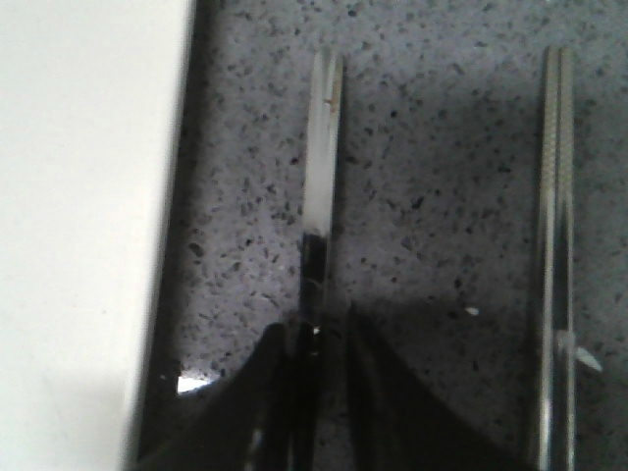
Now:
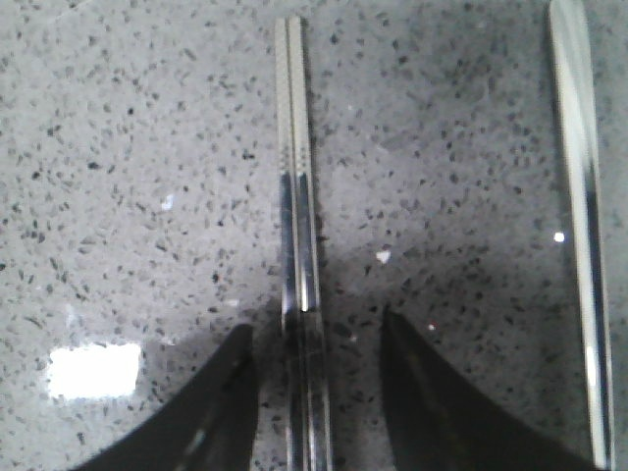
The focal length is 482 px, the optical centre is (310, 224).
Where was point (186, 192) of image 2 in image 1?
[438, 196]
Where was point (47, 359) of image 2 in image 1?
hidden
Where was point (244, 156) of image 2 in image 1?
[499, 168]
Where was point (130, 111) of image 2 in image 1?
[393, 113]
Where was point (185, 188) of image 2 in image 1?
[437, 192]
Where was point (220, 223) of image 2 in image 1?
[467, 229]
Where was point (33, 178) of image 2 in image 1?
[292, 163]
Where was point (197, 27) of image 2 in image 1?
[467, 45]
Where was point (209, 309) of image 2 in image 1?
[448, 313]
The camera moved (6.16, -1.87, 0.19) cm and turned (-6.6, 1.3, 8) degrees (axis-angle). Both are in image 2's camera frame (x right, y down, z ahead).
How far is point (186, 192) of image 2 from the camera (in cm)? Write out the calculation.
Match in image 1: (438, 196)
Lens distortion: small
Without the rotation = (438, 196) rotated by (6.6, -1.3, -8) degrees = (419, 123)
Shift in x = 419 - 186 = 233 px
Pixels from centre = 419 - 310 = 109 px
Depth = (focal length · move right - pixels from centre · move ahead) / shift = (482 · 6.16 - 109 · 0.19) / 233 = (2969.12 - 20.71) / 233 = 2948.41 / 233 = 12.7 cm
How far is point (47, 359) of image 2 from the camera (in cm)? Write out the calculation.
Match in image 1: hidden, so can't triangulate
Depth by eye ≈ 12.8 cm
